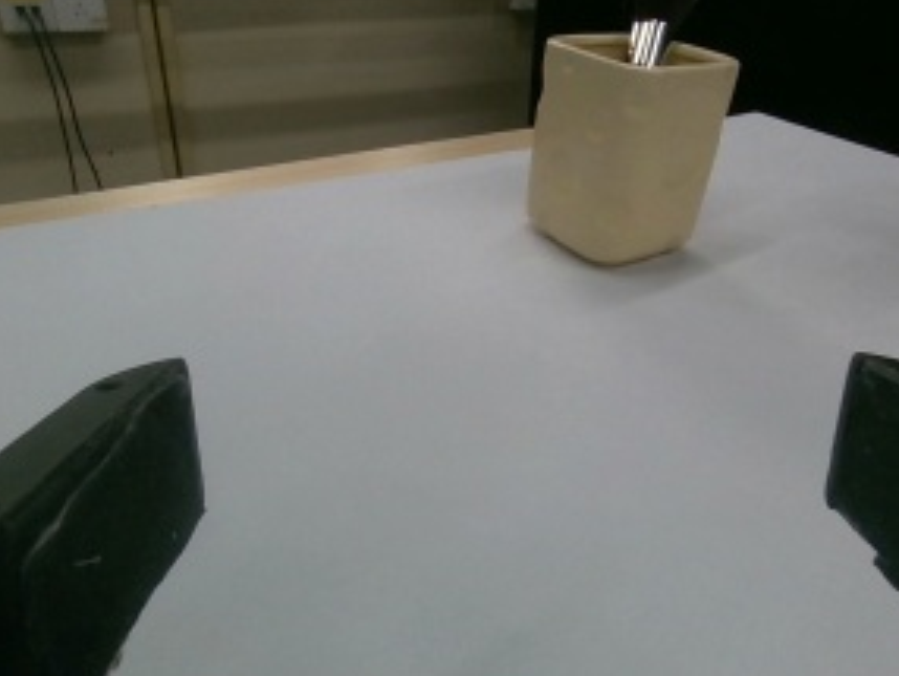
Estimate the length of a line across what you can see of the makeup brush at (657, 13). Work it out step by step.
Actual span ~ 3.0 cm
Opposite edges: (634, 12), (688, 15)
Span in pixels = sqrt((688 - 634)**2 + (15 - 12)**2) = 54 px
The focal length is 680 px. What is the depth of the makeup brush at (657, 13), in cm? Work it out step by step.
Depth = focal length * actual span / span in pixels = 680 * 3.0 / 54 = 37.8 cm
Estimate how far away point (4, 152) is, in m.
1.27
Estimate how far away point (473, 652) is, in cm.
18.7
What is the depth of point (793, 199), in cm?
49.8
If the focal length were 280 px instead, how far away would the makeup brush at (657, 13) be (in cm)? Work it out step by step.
Depth = focal length * actual span / span in pixels = 280 * 3.0 / 54 = 15.6 cm
